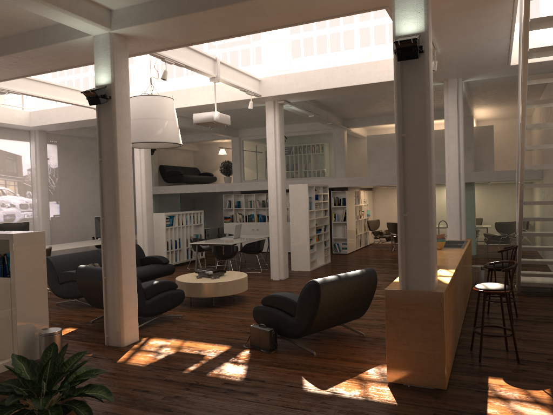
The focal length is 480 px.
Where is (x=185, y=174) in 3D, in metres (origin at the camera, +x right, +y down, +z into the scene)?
(-4.73, -1.73, 24.92)

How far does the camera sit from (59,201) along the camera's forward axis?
18.5 metres

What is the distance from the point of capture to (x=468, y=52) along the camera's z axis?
9207 mm

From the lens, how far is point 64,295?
35.1 ft

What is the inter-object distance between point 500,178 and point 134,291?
12.9 meters

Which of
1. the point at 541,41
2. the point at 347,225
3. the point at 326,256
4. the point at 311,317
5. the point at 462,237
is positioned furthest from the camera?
the point at 347,225

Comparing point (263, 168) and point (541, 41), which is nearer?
point (541, 41)

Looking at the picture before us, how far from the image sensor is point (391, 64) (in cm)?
1126

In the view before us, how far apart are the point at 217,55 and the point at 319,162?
6868 mm

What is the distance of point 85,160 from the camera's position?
19.7 m

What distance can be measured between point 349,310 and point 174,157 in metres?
19.4

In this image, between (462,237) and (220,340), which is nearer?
(220,340)

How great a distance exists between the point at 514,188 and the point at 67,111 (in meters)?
15.1

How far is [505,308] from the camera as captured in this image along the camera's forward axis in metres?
9.44

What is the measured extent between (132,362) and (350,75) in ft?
26.9

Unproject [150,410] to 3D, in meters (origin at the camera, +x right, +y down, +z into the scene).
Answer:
(-1.40, 2.25, 5.32)

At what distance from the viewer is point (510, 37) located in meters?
8.45

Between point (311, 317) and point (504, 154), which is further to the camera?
point (504, 154)

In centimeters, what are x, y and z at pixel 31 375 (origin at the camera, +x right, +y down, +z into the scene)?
(-243, 167, 475)

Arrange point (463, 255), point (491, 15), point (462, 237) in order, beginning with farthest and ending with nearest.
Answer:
point (462, 237) → point (463, 255) → point (491, 15)

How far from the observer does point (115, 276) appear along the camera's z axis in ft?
25.1

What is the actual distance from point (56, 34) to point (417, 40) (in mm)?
5982

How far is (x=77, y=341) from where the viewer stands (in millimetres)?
8076
